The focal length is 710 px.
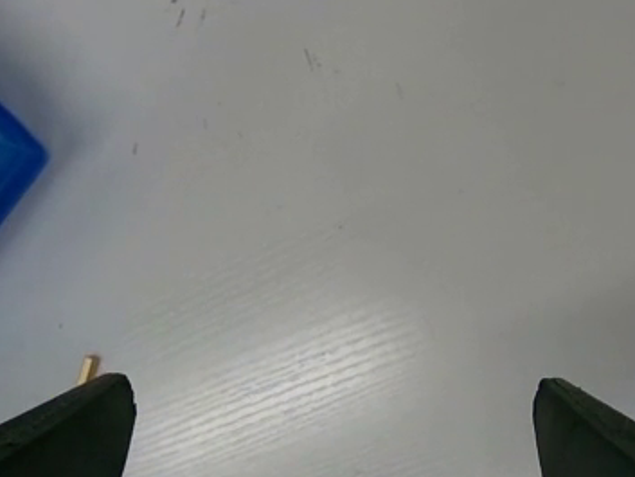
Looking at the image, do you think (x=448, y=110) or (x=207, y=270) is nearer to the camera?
(x=448, y=110)

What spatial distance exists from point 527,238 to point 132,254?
0.738ft

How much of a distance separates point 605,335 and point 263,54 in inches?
9.39

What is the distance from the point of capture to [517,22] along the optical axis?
1.204 feet

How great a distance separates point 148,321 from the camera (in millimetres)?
413

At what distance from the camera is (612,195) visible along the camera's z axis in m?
0.342

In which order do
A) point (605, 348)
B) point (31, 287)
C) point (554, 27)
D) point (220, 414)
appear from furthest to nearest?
point (31, 287), point (220, 414), point (554, 27), point (605, 348)

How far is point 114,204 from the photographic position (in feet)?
1.405

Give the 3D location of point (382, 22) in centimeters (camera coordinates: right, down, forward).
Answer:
(3.5, -11.5, 38.9)

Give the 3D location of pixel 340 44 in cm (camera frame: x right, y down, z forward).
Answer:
(1.3, -10.5, 39.5)

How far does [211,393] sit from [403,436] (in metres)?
0.112

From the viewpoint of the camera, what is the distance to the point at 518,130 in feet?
1.181

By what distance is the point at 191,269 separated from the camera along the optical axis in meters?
0.408

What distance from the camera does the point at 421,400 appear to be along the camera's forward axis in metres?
0.360

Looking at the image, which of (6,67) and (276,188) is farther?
(6,67)

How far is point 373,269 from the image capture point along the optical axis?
1.231 feet

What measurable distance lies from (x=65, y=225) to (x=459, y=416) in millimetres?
259

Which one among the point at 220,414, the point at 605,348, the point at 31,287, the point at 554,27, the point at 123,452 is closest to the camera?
the point at 123,452

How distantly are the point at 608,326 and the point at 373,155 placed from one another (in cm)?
15.0

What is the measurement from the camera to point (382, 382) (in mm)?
367

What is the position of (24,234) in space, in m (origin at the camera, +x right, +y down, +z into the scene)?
(-0.180, -0.002, 0.446)

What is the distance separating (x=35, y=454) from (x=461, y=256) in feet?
0.923

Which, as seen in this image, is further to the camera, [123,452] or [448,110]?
[448,110]
